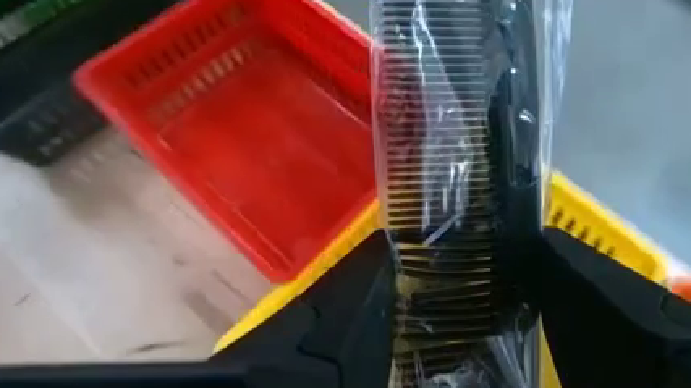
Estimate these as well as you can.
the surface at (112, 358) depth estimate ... 27 cm.
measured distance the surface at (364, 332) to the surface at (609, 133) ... 136 cm.
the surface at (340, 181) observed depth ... 29 cm.
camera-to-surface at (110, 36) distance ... 34 cm.
